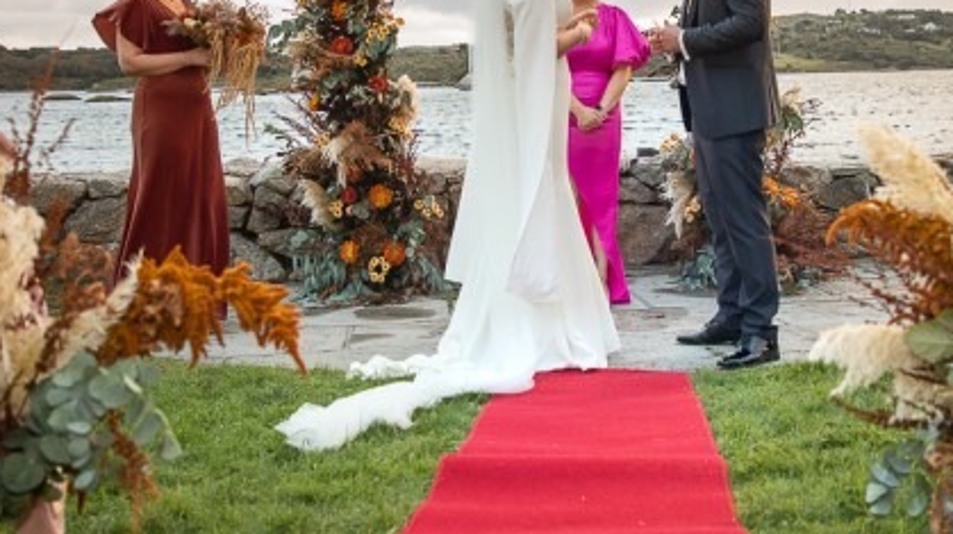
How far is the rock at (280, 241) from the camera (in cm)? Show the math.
Edges: (257, 244), (305, 239)
Actual span: about 34.5 cm
Apparent span = sqrt((305 - 257)^2 + (244 - 239)^2) = 48 px
Focal length: about 1260 px
Distance = focal length * actual span / apparent span = 1260 * 34.5 / 48 = 905.6 cm
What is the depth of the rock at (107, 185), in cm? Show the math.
Edges: (86, 188), (128, 182)
Actual span: about 30.9 cm
Apparent span = sqrt((128 - 86)^2 + (188 - 182)^2) = 42 px
Distance = focal length * actual span / apparent span = 1260 * 30.9 / 42 = 927.0 cm
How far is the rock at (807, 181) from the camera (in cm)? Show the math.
Edges: (783, 173), (832, 178)
Actual span: about 37.1 cm
Apparent span = sqrt((832 - 783)^2 + (178 - 173)^2) = 49 px
Distance = focal length * actual span / apparent span = 1260 * 37.1 / 49 = 954.0 cm
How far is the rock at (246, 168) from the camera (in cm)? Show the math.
Edges: (223, 162), (262, 168)
Actual span: about 30.1 cm
Apparent span = sqrt((262 - 223)^2 + (168 - 162)^2) = 39 px
Distance = focal length * actual span / apparent span = 1260 * 30.1 / 39 = 972.5 cm
